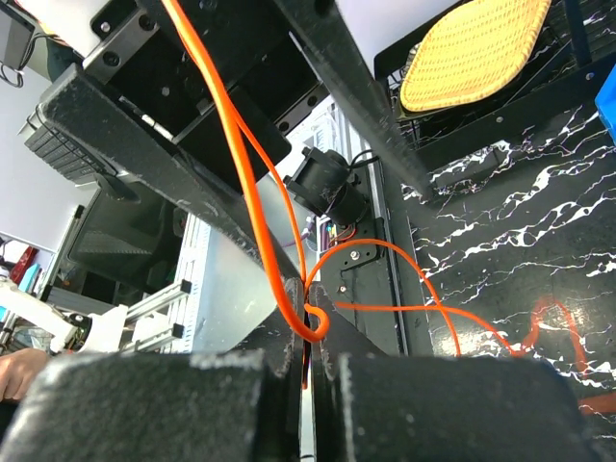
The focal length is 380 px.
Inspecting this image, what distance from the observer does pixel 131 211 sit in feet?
6.192

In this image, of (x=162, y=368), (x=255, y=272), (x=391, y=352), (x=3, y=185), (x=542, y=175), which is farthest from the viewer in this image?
(x=3, y=185)

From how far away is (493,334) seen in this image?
41.0 cm

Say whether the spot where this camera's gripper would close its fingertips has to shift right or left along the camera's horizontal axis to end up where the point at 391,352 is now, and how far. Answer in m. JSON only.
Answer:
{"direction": "right", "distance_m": 0.018}

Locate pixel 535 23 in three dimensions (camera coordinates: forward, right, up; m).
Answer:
(0.464, 0.279, 0.263)

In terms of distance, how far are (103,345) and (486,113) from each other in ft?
3.303

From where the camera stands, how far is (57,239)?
1893 mm

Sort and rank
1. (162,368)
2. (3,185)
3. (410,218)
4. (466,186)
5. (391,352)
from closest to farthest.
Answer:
(162,368) < (391,352) < (466,186) < (410,218) < (3,185)

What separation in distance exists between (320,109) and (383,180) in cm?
30.1

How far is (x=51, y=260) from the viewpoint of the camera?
6.260 feet

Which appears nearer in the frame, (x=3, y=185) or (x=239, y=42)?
(x=239, y=42)

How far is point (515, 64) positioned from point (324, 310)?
482mm

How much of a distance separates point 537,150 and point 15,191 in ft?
7.000

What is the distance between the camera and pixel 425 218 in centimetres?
53.4

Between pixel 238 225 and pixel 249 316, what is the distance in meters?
0.570

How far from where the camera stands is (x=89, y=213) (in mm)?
1760

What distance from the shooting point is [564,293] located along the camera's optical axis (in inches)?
15.06

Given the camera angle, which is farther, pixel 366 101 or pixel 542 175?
pixel 542 175

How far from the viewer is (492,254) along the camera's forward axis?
44.9 centimetres

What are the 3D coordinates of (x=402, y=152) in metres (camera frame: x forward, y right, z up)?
(0.143, 0.035, 0.031)

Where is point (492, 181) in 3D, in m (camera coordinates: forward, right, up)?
(0.489, 0.236, 0.070)

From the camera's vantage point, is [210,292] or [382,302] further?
[210,292]

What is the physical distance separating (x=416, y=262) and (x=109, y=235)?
1712mm

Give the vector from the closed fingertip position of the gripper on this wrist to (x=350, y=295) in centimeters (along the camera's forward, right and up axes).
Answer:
(40.7, 5.9, -6.9)

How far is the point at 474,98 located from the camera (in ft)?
1.602

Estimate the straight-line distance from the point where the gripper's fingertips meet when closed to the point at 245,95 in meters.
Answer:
0.092

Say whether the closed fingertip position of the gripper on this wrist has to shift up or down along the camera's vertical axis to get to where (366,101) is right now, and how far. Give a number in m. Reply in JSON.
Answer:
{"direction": "up", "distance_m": 0.069}
